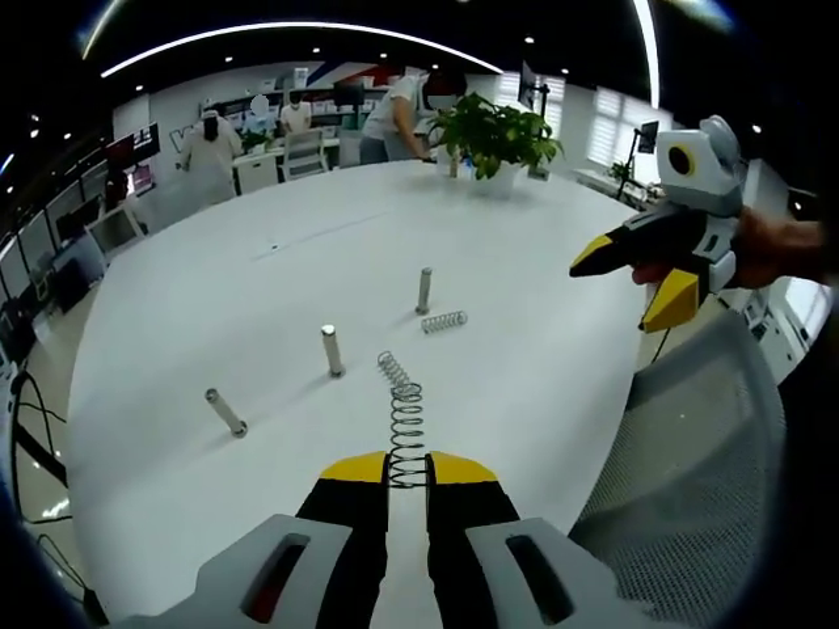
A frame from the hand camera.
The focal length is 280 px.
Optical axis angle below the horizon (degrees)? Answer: 40
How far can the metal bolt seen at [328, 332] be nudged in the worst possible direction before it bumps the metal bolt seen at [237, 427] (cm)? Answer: 9.6
